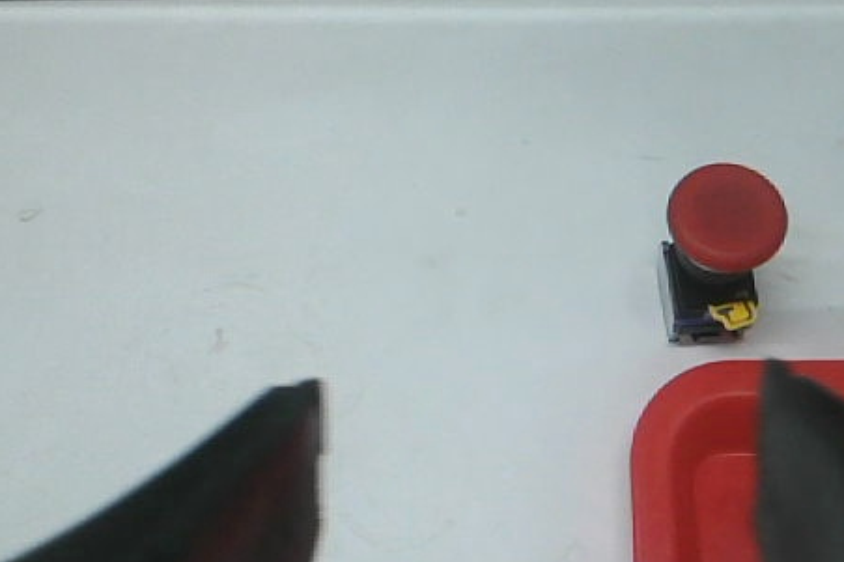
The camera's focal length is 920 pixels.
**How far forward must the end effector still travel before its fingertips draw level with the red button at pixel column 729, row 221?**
6.6 inches

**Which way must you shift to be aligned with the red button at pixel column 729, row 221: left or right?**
Right

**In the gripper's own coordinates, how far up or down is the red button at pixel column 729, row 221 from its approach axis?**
1.0 inches down

